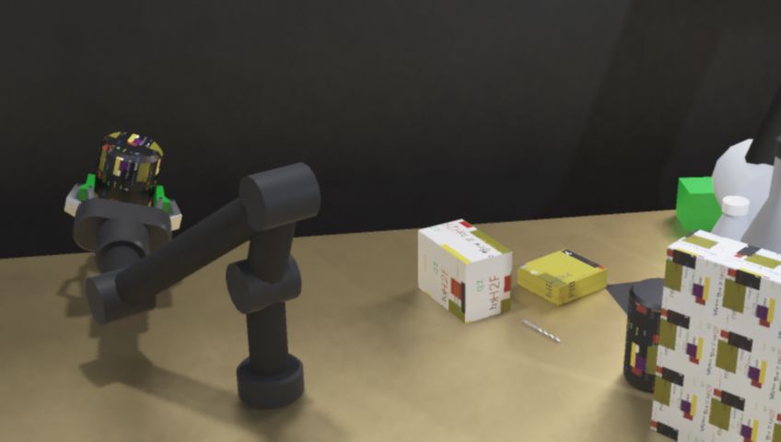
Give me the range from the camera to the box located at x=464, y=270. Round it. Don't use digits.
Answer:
one hundred thirty-eight centimetres
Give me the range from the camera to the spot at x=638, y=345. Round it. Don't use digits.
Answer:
one hundred twenty-four centimetres
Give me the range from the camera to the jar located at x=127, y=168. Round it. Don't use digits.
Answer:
one hundred forty-six centimetres
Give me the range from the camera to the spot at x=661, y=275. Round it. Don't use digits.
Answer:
one hundred fifty-two centimetres
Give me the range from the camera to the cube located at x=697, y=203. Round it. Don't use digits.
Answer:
one hundred sixty-three centimetres
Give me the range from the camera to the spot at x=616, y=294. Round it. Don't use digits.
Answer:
one hundred forty-seven centimetres
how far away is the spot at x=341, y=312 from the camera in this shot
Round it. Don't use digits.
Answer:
one hundred forty-four centimetres
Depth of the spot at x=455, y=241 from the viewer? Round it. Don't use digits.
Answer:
one hundred forty-three centimetres
